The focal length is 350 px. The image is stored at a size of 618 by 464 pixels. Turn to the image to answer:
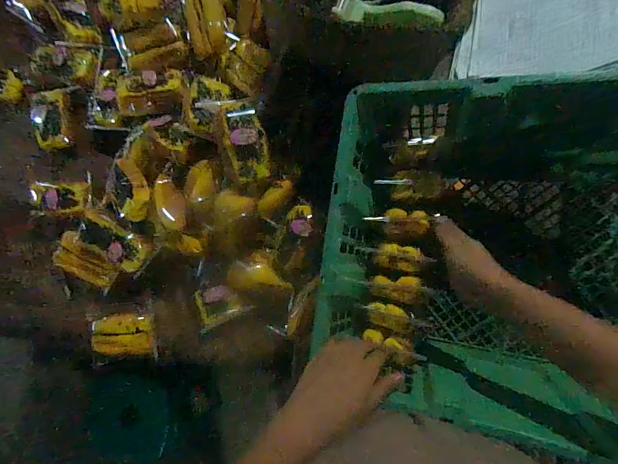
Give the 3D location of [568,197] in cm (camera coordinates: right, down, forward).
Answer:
(37.5, -4.9, 53.7)

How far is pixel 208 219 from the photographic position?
0.576m

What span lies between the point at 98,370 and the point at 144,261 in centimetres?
18.9

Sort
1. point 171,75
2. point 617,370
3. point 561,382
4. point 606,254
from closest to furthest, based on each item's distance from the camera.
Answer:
point 617,370 → point 561,382 → point 606,254 → point 171,75

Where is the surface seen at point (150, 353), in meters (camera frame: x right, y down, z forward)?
(-0.276, 0.211, 0.579)

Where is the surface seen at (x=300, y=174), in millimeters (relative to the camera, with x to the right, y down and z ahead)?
(-15, -95, 586)

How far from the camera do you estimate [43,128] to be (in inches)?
24.75

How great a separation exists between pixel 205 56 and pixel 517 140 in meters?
0.510

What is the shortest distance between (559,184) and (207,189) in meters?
0.534

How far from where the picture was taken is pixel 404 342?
0.487m

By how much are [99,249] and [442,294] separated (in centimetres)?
53.3

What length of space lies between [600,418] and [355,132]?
0.399 m

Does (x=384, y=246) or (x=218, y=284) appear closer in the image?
(x=384, y=246)

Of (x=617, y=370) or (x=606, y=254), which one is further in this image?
(x=606, y=254)

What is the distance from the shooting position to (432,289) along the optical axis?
0.480 metres

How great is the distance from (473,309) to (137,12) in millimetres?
668

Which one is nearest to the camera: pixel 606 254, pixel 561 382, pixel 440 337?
pixel 561 382

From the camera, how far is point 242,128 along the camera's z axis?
1.656 feet

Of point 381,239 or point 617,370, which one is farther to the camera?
point 381,239

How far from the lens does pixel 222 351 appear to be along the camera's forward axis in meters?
0.588

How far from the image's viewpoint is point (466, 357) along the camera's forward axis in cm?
44.5

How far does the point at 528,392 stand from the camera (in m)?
0.393

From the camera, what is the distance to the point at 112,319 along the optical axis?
1.905ft
